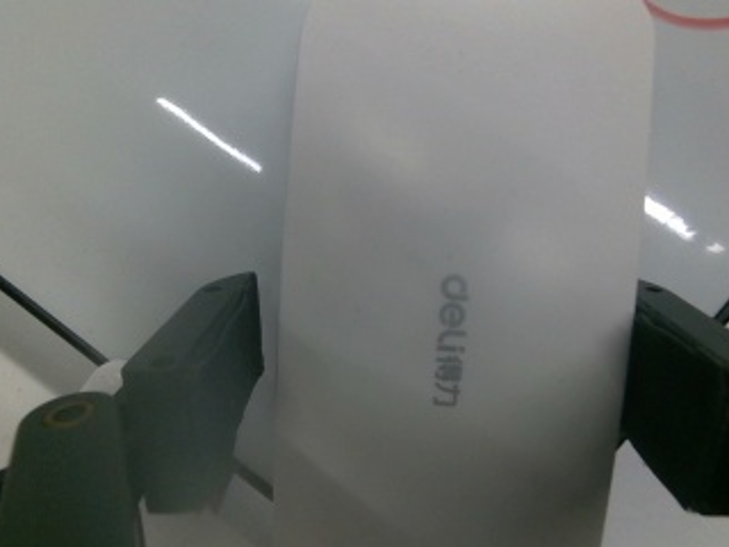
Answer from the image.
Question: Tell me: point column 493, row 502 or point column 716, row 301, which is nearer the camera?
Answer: Point column 493, row 502

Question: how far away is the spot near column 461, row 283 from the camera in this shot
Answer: 0.078 m

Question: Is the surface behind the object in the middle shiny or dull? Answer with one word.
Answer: Shiny

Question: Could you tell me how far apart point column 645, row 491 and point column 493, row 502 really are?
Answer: 0.164 m

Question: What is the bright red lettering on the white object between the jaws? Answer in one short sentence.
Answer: The lettering is grey, not red, and it reads "deli" followed by Chinese characters.

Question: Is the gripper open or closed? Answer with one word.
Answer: Open

